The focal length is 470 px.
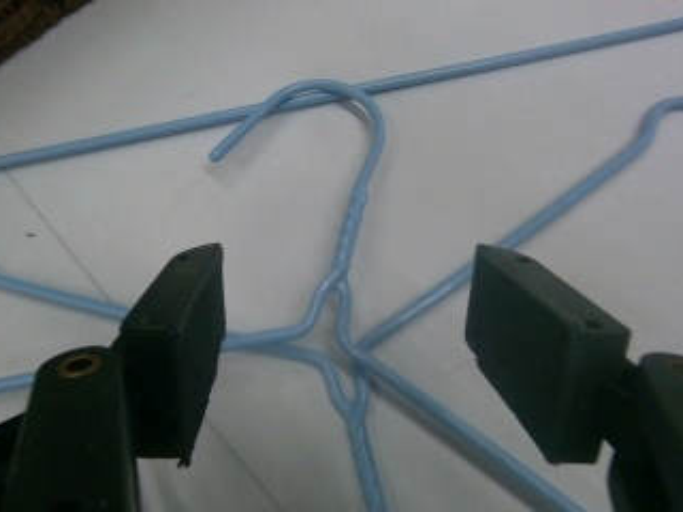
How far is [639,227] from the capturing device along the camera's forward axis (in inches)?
6.60

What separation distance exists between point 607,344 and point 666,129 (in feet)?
0.49

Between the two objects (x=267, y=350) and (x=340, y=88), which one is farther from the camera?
(x=340, y=88)

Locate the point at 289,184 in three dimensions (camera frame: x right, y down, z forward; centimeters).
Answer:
(-2.0, -2.7, 17.3)

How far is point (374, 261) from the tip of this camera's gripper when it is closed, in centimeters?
5.2

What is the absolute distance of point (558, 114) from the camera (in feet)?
0.60

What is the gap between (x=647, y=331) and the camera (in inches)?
6.13

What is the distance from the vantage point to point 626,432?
68 millimetres

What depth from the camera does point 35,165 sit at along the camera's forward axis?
176mm

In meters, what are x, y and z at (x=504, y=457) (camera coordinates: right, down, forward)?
(0.048, 0.060, 0.143)

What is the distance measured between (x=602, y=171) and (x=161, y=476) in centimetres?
18.1

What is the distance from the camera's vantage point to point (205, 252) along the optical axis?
93 millimetres

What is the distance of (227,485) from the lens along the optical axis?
13.9 centimetres

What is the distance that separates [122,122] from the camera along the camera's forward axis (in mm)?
182

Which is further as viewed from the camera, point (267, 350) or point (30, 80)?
point (30, 80)

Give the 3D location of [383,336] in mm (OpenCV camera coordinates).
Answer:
(13, 26, 154)

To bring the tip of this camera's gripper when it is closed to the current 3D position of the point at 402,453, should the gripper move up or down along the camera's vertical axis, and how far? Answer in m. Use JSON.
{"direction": "down", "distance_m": 0.054}

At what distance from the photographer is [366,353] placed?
0.15m

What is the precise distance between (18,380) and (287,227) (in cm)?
10.6

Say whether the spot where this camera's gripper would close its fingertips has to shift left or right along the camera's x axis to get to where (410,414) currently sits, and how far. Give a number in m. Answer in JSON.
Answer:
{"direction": "right", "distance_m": 0.022}

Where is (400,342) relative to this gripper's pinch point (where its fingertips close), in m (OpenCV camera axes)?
(0.019, 0.022, 0.041)

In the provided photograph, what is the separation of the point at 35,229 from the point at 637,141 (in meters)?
0.23

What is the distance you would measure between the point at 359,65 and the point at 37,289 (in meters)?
0.15
